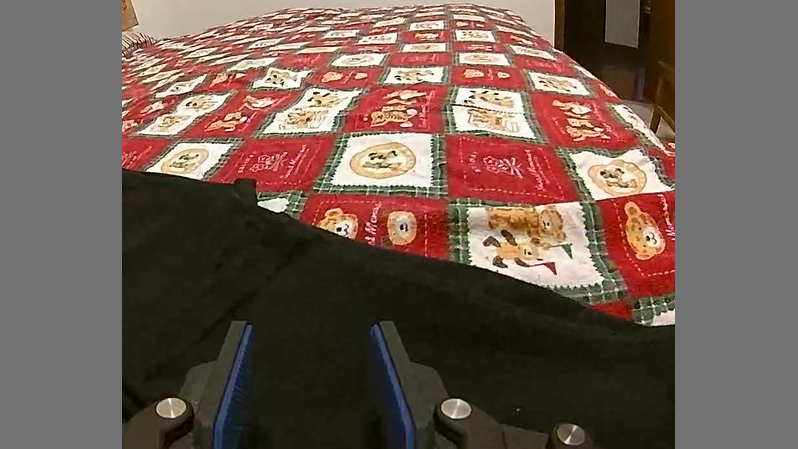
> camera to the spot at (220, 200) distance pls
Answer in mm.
232 millimeters
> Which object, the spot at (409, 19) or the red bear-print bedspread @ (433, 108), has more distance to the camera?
the spot at (409, 19)
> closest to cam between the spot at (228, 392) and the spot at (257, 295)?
the spot at (228, 392)
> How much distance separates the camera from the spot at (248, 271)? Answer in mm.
186 millimeters
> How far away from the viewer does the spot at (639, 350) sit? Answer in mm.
141 millimeters
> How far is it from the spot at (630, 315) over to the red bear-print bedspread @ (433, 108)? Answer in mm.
286 millimeters
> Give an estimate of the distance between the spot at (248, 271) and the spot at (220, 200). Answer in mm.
71 millimeters
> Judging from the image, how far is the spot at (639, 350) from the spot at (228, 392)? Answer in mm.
157 millimeters
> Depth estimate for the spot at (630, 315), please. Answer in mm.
168 millimeters
